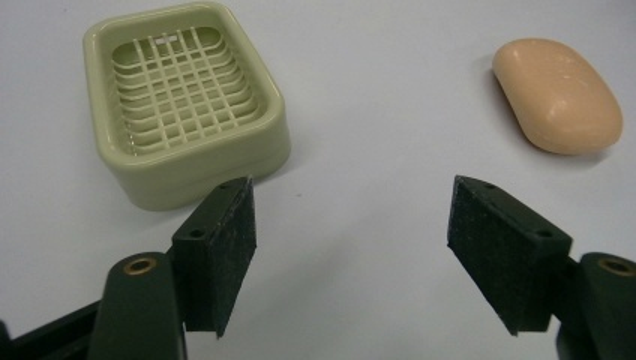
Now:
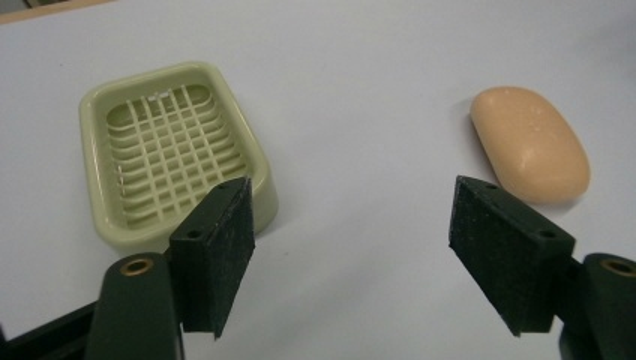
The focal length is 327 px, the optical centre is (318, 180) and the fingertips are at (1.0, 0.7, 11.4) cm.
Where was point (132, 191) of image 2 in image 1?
[139, 125]
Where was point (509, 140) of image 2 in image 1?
[536, 89]
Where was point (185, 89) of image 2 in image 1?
[194, 31]
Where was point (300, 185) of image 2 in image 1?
[314, 130]
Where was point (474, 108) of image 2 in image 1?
[497, 61]
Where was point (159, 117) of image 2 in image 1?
[167, 57]
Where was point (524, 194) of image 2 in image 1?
[550, 142]
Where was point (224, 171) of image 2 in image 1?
[235, 112]
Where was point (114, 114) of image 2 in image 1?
[120, 54]
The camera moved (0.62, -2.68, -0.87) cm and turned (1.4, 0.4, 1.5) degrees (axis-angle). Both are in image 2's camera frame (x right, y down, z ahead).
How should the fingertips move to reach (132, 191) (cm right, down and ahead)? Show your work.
In image 1: (139, 125)
Lens distortion: small
Without the rotation = (139, 125) rotated by (-1.4, -0.4, -1.5) degrees = (135, 138)
Shift in y = 138 - 191 = -53 px
Pixels from centre = 138 - 180 = -42 px
Depth = (focal length * move down - pixels from centre * move ahead) / shift = (327 * (-2.68) - (-42) * (-0.87)) / (-53) = (-876.36 - 36.54) / (-53) = -912.9 / (-53) = 17.2 cm
Right of the camera = (x - centre x) * depth / focal length = (132 - 318) * 17.2 / 327 = -9.8 cm
Down from the camera = (y - centre y) * depth / focal length = (191 - 180) * 17.2 / 327 = 0.6 cm
From the fingertips = (right, down, depth) - fingertips = (-9.8, 0.6, 17.2) - (1.0, 0.7, 11.4) = (-10.8, -0.1, 5.8) cm
Would closing now pinch that exact spot? no
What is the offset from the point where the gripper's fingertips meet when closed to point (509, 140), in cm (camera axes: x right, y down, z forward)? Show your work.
In image 1: (536, 89)
Lens distortion: small
Without the rotation = (536, 89) rotated by (-1.4, -0.4, -1.5) degrees = (529, 92)
Shift in y = 92 - 140 = -48 px
Pixels from centre = 92 - 180 = -88 px
Depth = (focal length * move down - pixels from centre * move ahead) / shift = (327 * (-2.68) - (-88) * (-0.87)) / (-48) = (-876.36 - 76.56) / (-48) = -952.92 / (-48) = 19.9 cm
Right of the camera ≈ 11.8 cm
Down from the camera ≈ -2.4 cm
From the fingertips = (right, down, depth) - fingertips = (11.8, -2.4, 19.9) - (1.0, 0.7, 11.4) = (10.8, -3.1, 8.5) cm
Would closing now pinch that exact spot? no
